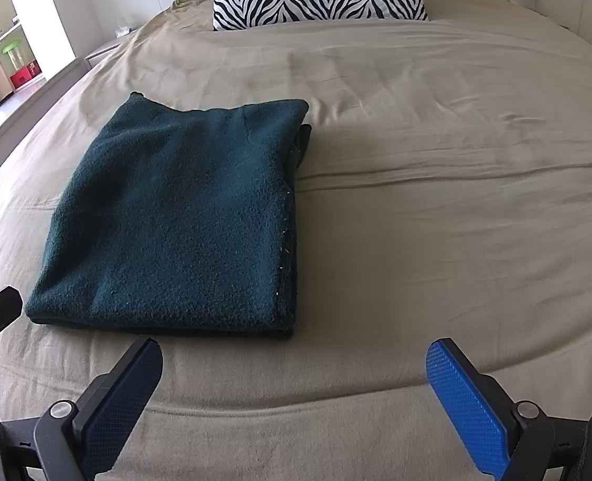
Euclidean distance the folded teal sweater @ (177,220) to the surface at (473,106): 14.3 in
more distant: the surface at (473,106) or the folded teal sweater @ (177,220): the surface at (473,106)
the surface at (444,53) depth (from camera): 18.3 in
the surface at (495,458) camera distance: 2.1 in
farthest of the surface at (150,65) and the surface at (132,438): the surface at (150,65)
